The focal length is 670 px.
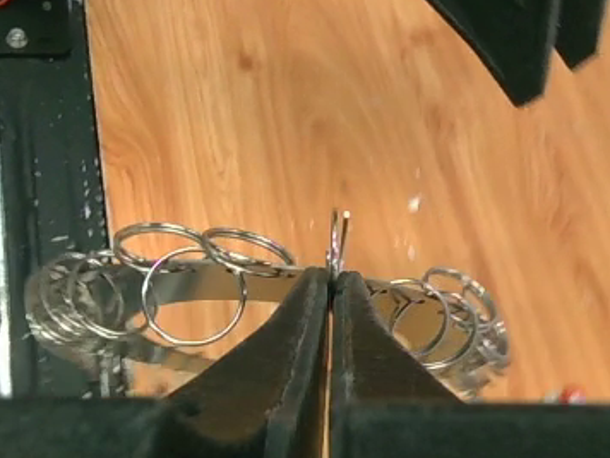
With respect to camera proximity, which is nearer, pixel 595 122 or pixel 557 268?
pixel 557 268

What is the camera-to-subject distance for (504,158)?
55.7 cm

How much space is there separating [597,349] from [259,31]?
37.1cm

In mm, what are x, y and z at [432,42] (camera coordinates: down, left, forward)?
(-168, -115, 587)

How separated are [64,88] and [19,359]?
0.192m

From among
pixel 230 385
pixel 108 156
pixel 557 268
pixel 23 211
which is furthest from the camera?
pixel 557 268

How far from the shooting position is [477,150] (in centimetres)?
55.3

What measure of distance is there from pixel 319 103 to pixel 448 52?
0.142 m

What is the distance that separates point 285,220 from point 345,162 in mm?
71

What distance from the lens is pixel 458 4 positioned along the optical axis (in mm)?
226

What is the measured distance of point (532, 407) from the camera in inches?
1.31

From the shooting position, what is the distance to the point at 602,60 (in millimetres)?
633

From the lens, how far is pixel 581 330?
0.512 m

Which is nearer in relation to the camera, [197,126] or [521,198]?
[197,126]

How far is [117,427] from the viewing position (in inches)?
1.35

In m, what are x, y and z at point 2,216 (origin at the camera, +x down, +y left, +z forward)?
(-0.008, 0.191, 0.440)

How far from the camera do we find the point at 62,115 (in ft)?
1.567

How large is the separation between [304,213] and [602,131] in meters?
0.307

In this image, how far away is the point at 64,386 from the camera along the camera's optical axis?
1.355 ft

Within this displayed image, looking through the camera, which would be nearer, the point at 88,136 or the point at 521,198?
the point at 88,136

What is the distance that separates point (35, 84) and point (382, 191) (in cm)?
26.3

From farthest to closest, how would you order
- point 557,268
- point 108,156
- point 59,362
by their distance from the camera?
point 557,268
point 108,156
point 59,362

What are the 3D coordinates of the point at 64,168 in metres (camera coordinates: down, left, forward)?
(-0.041, 0.162, 0.463)
